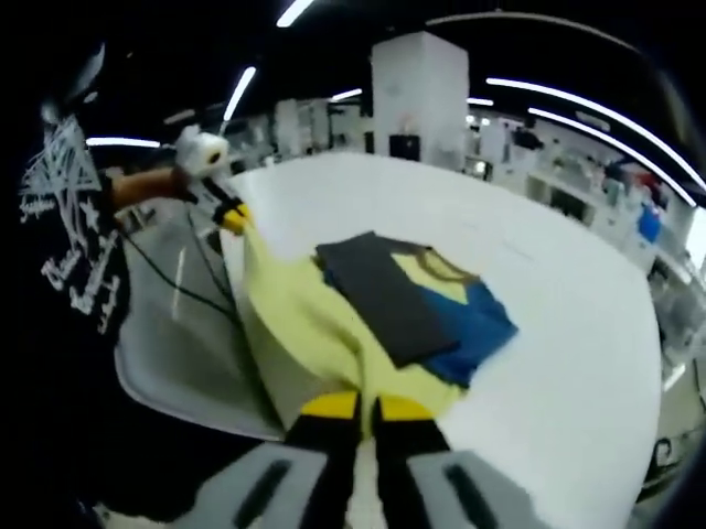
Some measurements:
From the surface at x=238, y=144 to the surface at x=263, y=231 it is 553.0cm.
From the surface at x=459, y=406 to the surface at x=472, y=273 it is 25.1cm.
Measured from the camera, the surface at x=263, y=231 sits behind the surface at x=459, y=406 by 34.3cm.
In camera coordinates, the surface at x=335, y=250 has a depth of 43.8cm.
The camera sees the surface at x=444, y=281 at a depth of 37.1cm.
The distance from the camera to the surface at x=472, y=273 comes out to 38.7cm.
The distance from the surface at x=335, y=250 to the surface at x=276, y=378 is 26.6cm.
